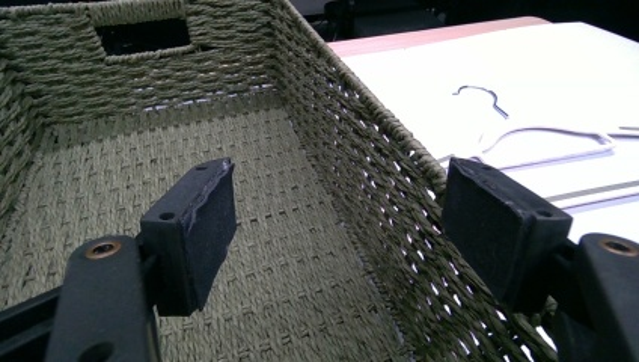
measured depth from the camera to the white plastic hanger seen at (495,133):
36.3cm
